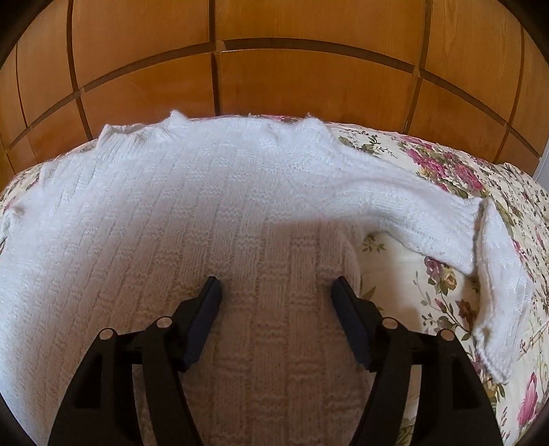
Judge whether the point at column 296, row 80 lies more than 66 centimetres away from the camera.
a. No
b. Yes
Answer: a. No
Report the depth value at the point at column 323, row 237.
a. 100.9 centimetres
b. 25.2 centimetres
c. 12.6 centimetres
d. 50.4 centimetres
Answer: c. 12.6 centimetres
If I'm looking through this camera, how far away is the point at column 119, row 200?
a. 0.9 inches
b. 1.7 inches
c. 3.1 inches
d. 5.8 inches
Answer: d. 5.8 inches
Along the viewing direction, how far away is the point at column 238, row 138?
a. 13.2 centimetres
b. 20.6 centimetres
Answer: b. 20.6 centimetres
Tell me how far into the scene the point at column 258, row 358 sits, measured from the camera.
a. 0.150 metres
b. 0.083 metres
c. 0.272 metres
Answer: b. 0.083 metres
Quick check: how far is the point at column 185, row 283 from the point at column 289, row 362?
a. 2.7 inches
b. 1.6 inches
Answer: a. 2.7 inches
